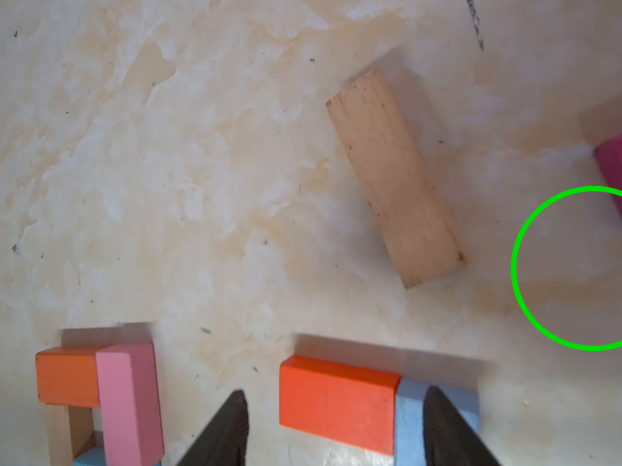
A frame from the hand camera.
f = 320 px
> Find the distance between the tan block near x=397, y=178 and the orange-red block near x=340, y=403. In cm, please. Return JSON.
{"result_cm": 8.5}
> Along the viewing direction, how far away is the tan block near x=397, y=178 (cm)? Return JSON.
{"result_cm": 11.6}
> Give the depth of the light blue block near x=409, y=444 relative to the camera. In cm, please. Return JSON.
{"result_cm": 11.7}
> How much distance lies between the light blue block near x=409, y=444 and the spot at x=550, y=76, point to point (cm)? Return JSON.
{"result_cm": 13.1}
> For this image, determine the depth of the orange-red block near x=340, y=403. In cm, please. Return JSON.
{"result_cm": 13.0}
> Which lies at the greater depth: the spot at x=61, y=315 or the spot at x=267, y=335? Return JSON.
{"result": "spot at x=61, y=315"}
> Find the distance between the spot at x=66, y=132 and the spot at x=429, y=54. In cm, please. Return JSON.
{"result_cm": 23.0}
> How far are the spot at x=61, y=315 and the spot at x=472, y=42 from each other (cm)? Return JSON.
{"result_cm": 28.0}
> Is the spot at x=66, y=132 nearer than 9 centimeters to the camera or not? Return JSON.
{"result": false}
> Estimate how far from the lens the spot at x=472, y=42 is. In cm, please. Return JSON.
{"result_cm": 11.8}
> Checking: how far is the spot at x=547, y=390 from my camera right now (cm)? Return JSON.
{"result_cm": 11.0}
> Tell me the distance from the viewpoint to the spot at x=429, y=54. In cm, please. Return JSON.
{"result_cm": 12.4}
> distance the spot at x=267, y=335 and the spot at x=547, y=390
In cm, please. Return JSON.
{"result_cm": 11.5}
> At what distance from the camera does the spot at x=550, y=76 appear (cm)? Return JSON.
{"result_cm": 10.7}
